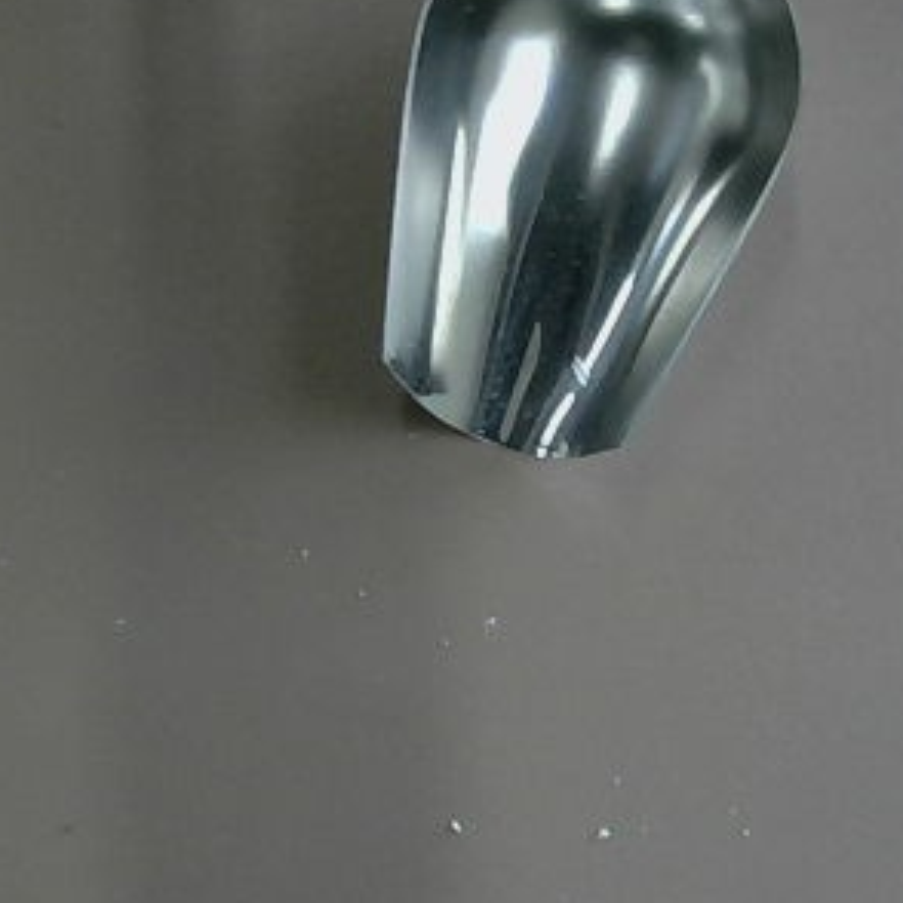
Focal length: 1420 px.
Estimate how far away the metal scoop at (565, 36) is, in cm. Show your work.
Real size ≈ 9.2 cm
Opposite edges: (418, 20), (797, 62)
Size in the image = sqrt((797 - 418)^2 + (62 - 20)^2) = 381 px
Distance from the camera = focal length * real size / size in the image = 1420 * 9.2 / 381 = 34.3 cm
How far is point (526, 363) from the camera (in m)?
0.362
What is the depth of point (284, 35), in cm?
39.6
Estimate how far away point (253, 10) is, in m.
0.396
